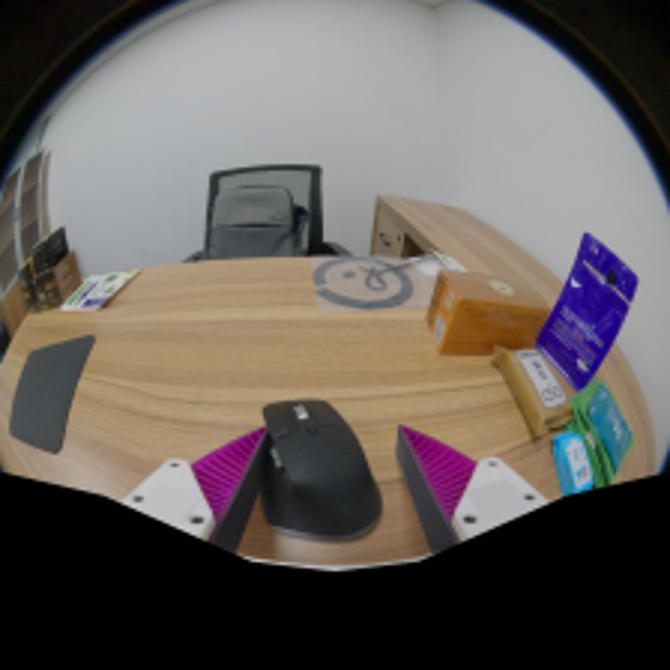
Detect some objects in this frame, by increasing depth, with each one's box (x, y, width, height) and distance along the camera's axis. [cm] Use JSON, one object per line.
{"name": "black computer mouse", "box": [260, 401, 123, 137], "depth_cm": 12.3}
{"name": "beige snack package", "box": [494, 347, 80, 90], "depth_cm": 20.0}
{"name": "brown cardboard box", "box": [428, 269, 122, 87], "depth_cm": 24.8}
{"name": "gray backpack", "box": [206, 185, 99, 72], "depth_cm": 74.2}
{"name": "black office chair", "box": [185, 165, 165, 98], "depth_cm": 74.4}

